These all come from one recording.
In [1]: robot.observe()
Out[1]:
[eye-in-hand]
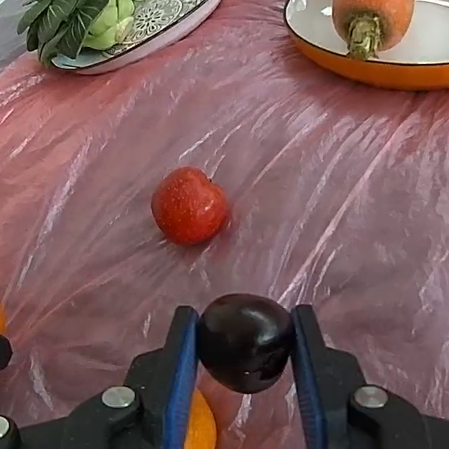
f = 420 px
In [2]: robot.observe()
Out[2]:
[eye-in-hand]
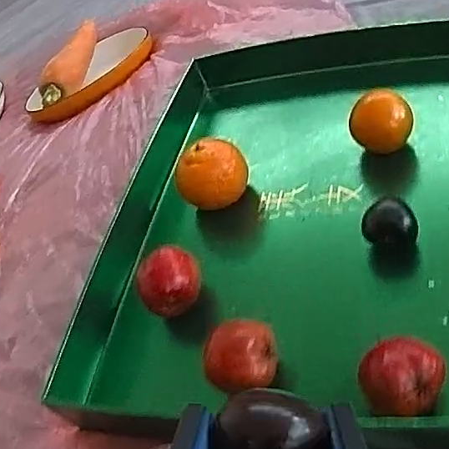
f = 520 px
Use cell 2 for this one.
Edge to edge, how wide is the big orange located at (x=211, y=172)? 4 cm.
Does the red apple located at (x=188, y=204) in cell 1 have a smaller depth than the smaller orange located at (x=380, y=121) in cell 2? Yes.
